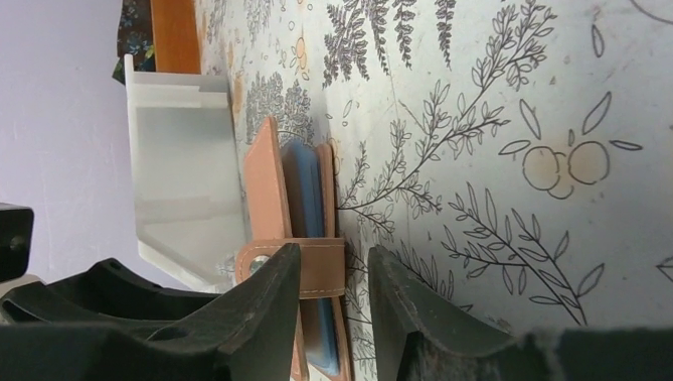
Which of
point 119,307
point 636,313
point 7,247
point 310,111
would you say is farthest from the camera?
point 119,307

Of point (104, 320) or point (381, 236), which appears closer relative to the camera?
point (381, 236)

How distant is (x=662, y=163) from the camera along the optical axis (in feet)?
0.227

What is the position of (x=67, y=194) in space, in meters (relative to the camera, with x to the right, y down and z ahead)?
(-0.420, 0.006, 0.674)

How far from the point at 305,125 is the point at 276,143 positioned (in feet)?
0.126

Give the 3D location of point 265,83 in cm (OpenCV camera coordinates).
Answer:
(-4.4, -6.6, 26.9)

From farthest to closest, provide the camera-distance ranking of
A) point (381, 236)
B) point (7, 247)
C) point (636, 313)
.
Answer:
1. point (7, 247)
2. point (381, 236)
3. point (636, 313)

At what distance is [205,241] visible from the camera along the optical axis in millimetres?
320

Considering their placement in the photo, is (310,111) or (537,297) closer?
(537,297)

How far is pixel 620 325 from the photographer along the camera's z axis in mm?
76

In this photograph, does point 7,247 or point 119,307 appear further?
point 119,307

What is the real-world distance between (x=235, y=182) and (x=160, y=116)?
2.95 inches

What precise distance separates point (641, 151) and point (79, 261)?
29.76 inches

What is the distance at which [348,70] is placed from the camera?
0.550 feet

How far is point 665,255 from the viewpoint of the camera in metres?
0.069

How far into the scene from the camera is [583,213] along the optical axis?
8.2 centimetres

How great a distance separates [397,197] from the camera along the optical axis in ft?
0.461

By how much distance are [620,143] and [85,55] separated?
81.3 centimetres

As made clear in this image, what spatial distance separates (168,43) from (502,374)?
1.766 ft

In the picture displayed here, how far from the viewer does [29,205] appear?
64.9cm

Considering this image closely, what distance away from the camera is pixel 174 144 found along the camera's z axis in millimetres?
329

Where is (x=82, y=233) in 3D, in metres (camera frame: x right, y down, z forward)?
(-0.398, 0.067, 0.676)

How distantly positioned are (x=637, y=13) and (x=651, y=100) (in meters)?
0.015
